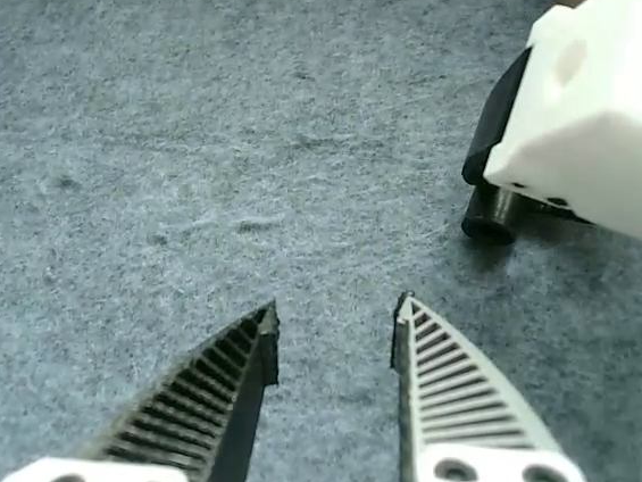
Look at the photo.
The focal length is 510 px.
(1) which is nearer, the spot at <300, 366> or the spot at <407, 371>
Solution: spot at <407, 371>
(2) which is nearer, the spot at <233, 387> or the spot at <424, 88>
Solution: spot at <233, 387>
(3) Checking: how far is the spot at <19, 193> from my camera right now? In metres, please.
Solution: 0.216
(4) Is the gap between the camera and the spot at <377, 168> smaller than 0.3 meters?
Solution: Yep.
(5) Compute the depth of the spot at <230, 81> in camera coordinates. In metres, please.
Solution: 0.226
